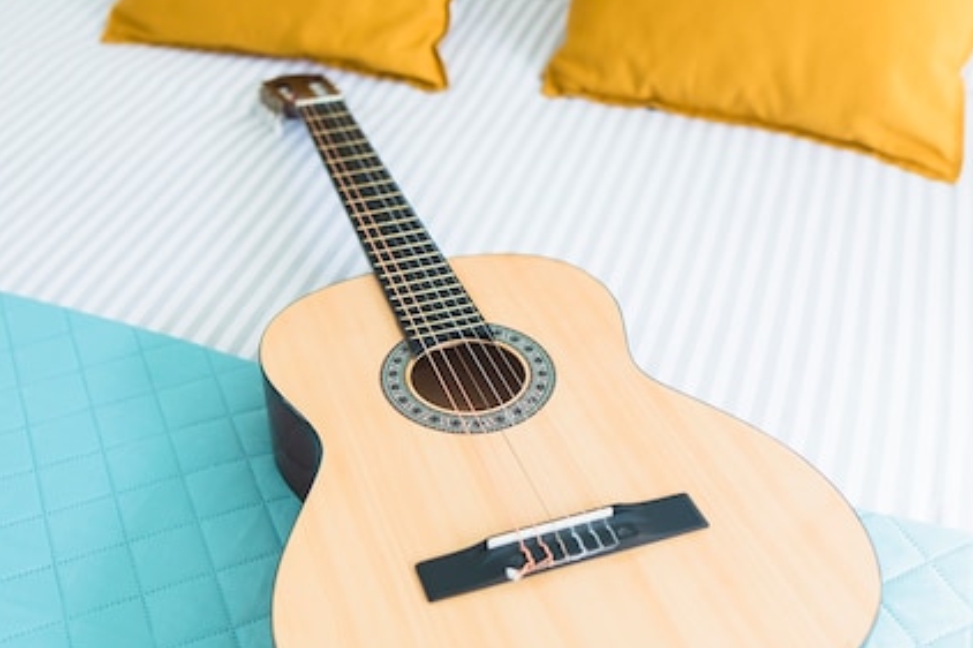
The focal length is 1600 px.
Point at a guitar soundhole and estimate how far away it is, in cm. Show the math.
Location: (471, 381)
Edge pixels: (386, 388), (554, 374)
Size in the image = sqrt((554 - 386)**2 + (388 - 374)**2) = 169 px
True size ~ 12.5 cm
Distance = focal length * true size / size in the image = 1600 * 12.5 / 169 = 118.3 cm
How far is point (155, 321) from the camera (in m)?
1.365
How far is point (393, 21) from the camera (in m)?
1.598
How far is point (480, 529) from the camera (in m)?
1.069
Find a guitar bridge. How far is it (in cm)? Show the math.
Location: (556, 545)
Edge pixels: (420, 582), (697, 508)
Size in the image = sqrt((697 - 420)**2 + (582 - 508)**2) = 287 px
True size ~ 18.8 cm
Distance = focal length * true size / size in the image = 1600 * 18.8 / 287 = 104.8 cm
